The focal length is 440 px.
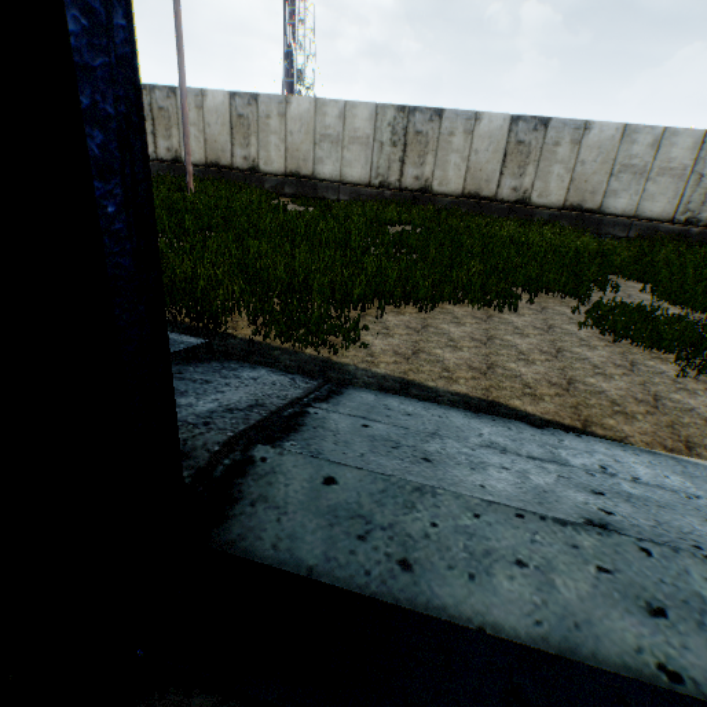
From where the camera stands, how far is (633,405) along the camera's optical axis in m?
5.24

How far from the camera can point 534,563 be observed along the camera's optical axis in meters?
2.26

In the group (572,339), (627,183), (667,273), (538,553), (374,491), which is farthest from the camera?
(627,183)

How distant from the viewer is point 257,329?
6013 mm

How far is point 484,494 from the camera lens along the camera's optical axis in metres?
2.71

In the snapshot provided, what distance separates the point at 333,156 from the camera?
693 inches

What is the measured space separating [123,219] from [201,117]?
20.4 meters

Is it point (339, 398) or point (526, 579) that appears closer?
point (526, 579)

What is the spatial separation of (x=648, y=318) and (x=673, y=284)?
397 centimetres

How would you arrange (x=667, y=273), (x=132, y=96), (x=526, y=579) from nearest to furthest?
(x=132, y=96) < (x=526, y=579) < (x=667, y=273)

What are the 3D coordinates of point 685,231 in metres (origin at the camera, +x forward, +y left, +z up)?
(15.45, -11.72, 4.29)

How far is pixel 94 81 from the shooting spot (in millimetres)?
1039

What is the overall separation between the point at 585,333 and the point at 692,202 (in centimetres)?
1210

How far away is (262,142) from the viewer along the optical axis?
59.5ft

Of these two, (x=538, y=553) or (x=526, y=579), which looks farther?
(x=538, y=553)

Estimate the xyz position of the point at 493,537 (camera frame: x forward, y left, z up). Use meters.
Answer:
(2.39, -0.76, -1.00)

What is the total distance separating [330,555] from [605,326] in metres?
7.23

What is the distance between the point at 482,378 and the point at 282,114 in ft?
52.8

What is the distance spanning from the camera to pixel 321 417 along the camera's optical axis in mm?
3705

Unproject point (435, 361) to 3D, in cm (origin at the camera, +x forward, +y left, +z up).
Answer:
(584, -109, -10)

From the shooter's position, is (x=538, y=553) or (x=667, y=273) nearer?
(x=538, y=553)

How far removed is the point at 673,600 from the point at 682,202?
17543 mm

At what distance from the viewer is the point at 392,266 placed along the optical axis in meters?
8.81
